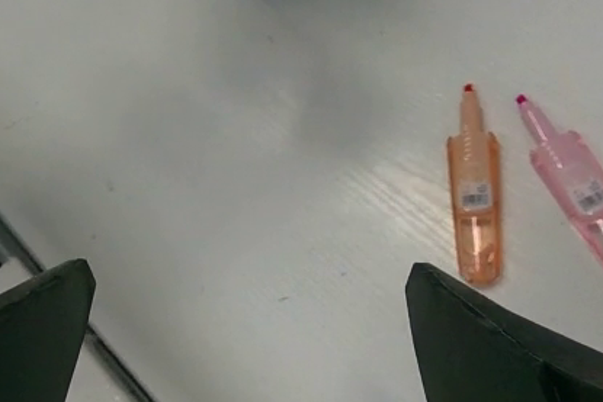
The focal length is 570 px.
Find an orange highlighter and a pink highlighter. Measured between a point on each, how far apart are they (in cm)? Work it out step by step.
Orange highlighter: pixel (474, 151), depth ≈ 31.1 cm
Pink highlighter: pixel (564, 161), depth ≈ 29.1 cm
Gap in the image plane ≈ 4.0 cm
Depth gap = 31.1 − 29.1 = 2.0 cm
Distance = √(gap in the image plane² + depth gap²) = √(4.0² + 2.0²) = 4.5 cm
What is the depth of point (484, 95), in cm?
32.6
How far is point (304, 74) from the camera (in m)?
0.378
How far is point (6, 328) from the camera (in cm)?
10.3
